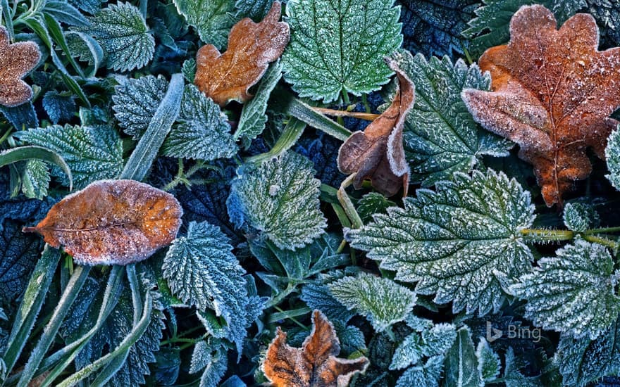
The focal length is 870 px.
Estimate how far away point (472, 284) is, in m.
0.322
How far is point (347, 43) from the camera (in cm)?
34.3
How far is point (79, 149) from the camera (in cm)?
33.3
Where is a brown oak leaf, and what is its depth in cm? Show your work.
Pixel: (112, 222)
Edges: (25, 231), (181, 215)
Span in the image = √((181 − 25)² + (231 − 215)²) = 157 px
Real span ≈ 5.9 cm
Distance = focal length × real span / span in the image = 870 × 5.9 / 157 = 32.7 cm
